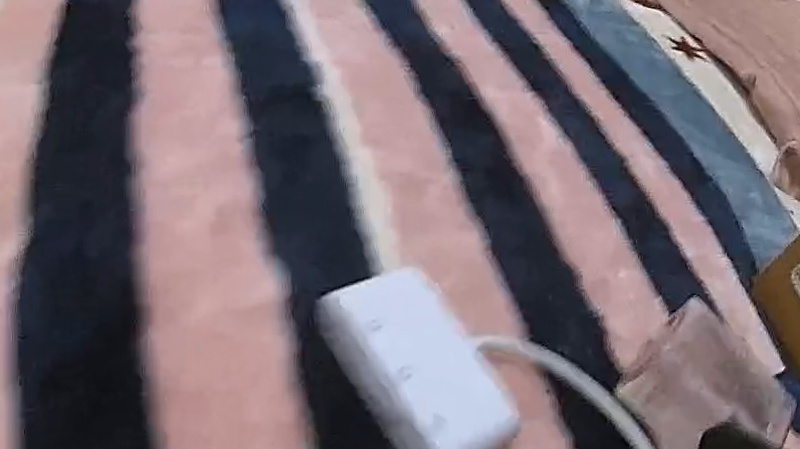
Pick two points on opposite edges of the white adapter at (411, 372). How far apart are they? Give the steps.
Physical size ≈ 3.1 cm
Opposite edges: (366, 402), (468, 336)
Apparent size = sqrt((468 - 366)^2 + (402 - 336)^2) = 121 px
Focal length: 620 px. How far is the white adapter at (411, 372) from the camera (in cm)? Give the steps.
Depth = focal length * physical size / apparent size = 620 * 3.1 / 121 = 15.9 cm
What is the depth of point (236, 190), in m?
0.17
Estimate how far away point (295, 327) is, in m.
0.15
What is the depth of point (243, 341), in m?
0.15
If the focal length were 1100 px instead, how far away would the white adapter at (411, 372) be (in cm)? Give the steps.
Depth = focal length * physical size / apparent size = 1100 * 3.1 / 121 = 28.2 cm
